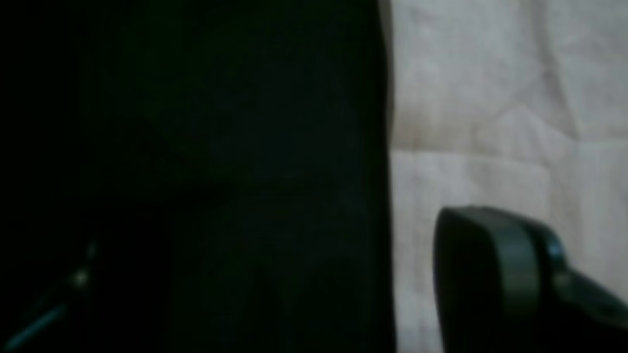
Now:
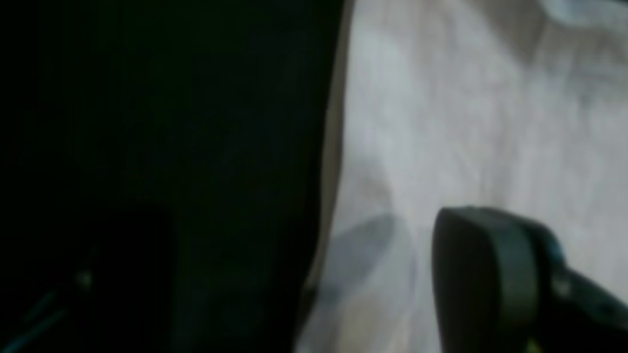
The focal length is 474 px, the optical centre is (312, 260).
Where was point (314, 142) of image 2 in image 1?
[370, 30]
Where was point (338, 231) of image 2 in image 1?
[401, 86]
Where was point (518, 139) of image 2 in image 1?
out of view
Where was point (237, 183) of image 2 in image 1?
[325, 71]
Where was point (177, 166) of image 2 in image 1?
[285, 70]
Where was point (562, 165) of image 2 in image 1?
out of view
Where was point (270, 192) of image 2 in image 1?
[348, 71]
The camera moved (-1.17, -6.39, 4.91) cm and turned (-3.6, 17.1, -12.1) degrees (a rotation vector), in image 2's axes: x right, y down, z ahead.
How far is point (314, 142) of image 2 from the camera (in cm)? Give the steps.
In image 1: (370, 30)
Lens distortion: small
Corrected for the turn = (370, 30) rotated by (3.6, -17.1, 12.1) degrees = (280, -3)
Parallax in y = -3 - 142 = -145 px
Pixels from centre = -3 - 260 = -263 px
Depth = (focal length · move down - pixels from centre · move ahead) / parallax = (474 · (-6.39) - (-263) · 4.91) / (-145) = (-3028.86 - (-1291.33)) / (-145) = -1737.53 / (-145) = 12.0 cm
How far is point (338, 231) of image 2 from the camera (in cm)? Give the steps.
In image 1: (401, 86)
Lens distortion: small
Corrected for the turn = (401, 86) rotated by (3.6, -17.1, 12.1) degrees = (297, 64)
Parallax in y = 64 - 231 = -167 px
Pixels from centre = 64 - 260 = -196 px
Depth = (focal length · move down - pixels from centre · move ahead) / parallax = (474 · (-6.39) - (-196) · 4.91) / (-167) = (-3028.86 - (-962.36)) / (-167) = -2066.5 / (-167) = 12.4 cm
